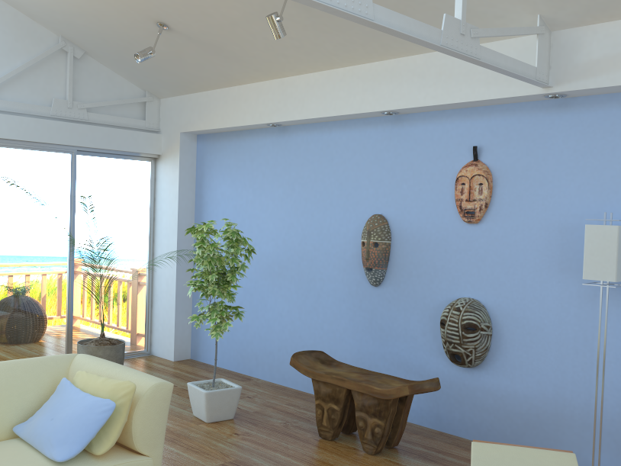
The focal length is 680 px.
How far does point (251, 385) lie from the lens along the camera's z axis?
569cm

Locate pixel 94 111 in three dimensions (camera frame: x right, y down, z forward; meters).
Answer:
(-1.99, -1.12, 6.20)

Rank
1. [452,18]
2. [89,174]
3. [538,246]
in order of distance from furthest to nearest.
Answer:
[89,174] > [538,246] > [452,18]

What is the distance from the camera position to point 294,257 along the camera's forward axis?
222 inches

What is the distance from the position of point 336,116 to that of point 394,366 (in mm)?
1899

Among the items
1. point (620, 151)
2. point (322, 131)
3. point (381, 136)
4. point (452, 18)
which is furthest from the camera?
point (322, 131)

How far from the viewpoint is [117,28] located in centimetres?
545

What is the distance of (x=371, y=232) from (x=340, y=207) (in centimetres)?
45

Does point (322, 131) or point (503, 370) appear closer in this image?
point (503, 370)

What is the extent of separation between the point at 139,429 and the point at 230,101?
11.5 feet

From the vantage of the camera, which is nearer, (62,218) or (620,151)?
(620,151)

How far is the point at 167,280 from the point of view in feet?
21.5

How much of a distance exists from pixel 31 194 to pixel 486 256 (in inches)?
151

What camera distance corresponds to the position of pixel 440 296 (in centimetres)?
467

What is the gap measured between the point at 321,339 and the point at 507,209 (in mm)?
1882

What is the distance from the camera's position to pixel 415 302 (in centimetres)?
481

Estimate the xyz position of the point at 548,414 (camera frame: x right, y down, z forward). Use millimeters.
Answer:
(1440, 1102, 4143)

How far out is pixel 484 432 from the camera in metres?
4.43

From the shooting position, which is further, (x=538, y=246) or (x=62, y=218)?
(x=62, y=218)

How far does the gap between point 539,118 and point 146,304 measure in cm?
420

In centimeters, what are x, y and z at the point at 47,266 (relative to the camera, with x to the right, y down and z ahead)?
(-232, 30, 591)

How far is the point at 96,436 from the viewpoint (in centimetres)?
299

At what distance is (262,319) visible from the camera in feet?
19.4
